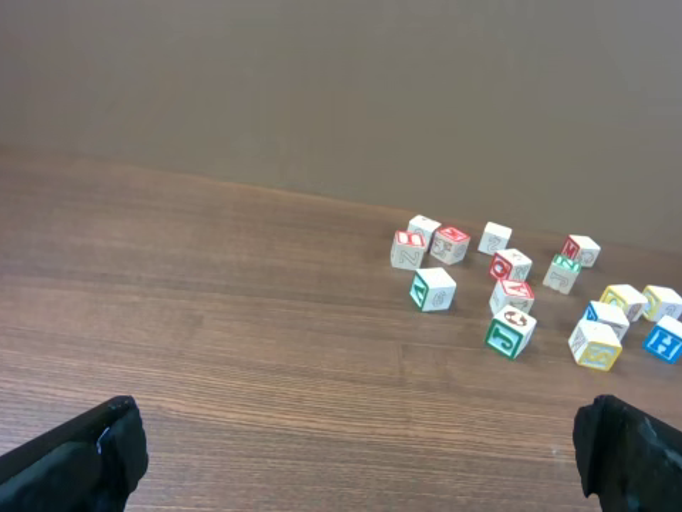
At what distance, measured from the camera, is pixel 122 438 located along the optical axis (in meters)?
0.09

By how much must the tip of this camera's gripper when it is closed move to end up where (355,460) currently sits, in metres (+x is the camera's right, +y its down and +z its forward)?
(0.004, 0.089, 0.181)

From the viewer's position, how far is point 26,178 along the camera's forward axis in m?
0.51

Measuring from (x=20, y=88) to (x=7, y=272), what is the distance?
0.997 feet

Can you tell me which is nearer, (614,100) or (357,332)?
(357,332)

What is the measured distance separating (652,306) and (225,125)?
53.0 cm

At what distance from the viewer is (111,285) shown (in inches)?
14.99

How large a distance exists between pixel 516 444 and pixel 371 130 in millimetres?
401

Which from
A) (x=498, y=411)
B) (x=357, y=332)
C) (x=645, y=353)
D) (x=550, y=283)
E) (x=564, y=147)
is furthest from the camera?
(x=564, y=147)

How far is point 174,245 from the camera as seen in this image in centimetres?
44.7

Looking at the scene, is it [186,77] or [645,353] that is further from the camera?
[186,77]

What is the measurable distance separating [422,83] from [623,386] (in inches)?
15.20

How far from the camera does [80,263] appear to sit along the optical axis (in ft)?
1.31

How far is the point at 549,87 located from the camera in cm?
54.1

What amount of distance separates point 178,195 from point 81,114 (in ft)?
0.55

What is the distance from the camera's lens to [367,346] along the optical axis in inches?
14.35

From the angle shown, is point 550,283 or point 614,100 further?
point 614,100

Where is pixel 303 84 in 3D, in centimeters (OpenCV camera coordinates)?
(-4.4, -20.3, 55.1)

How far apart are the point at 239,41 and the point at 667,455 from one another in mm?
560

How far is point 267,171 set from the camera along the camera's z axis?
1.984ft

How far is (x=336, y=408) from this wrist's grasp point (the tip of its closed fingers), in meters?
0.22

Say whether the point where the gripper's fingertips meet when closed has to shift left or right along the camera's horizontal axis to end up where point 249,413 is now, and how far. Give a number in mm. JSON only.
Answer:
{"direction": "left", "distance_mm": 62}

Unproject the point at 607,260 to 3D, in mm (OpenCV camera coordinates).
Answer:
(348, 6, 579)

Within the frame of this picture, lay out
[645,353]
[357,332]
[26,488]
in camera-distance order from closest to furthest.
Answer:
[26,488] < [357,332] < [645,353]

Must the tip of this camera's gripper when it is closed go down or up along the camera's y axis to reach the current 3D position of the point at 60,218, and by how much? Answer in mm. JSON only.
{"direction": "up", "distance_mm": 70}

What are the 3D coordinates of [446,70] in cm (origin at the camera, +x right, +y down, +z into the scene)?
(12.5, -21.9, 53.6)

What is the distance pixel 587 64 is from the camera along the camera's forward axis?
1.727ft
